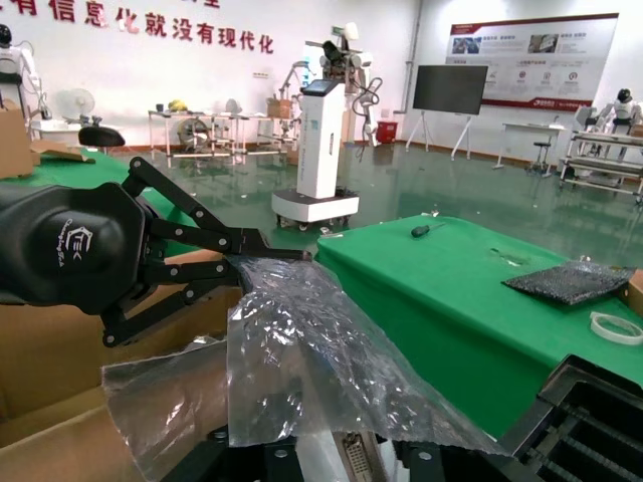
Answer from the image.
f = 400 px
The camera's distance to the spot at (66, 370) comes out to forty-nine centimetres.
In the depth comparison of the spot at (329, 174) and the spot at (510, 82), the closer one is the spot at (329, 174).
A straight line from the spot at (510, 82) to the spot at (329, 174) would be four hundred seventy-nine centimetres long.
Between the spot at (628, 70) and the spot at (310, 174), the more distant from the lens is the spot at (628, 70).
